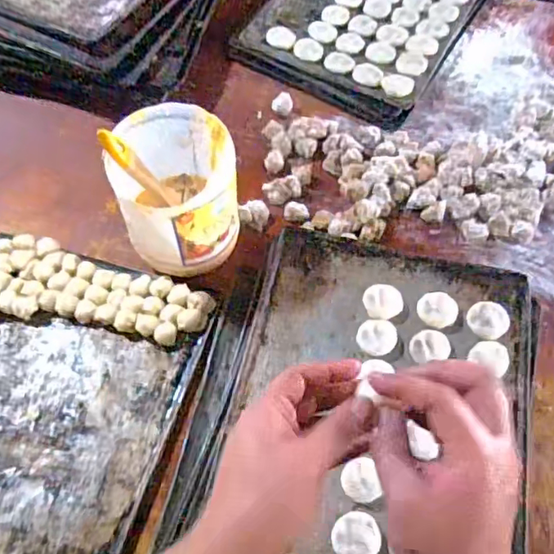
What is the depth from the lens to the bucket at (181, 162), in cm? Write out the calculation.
Edges: (171, 101), (171, 275)
Real size across the view: about 21.6 cm
Size in pixels = 275 - 101 = 174 px
Focal length: about 530 px
Depth = focal length * real size / size in pixels = 530 * 21.6 / 174 = 65.8 cm
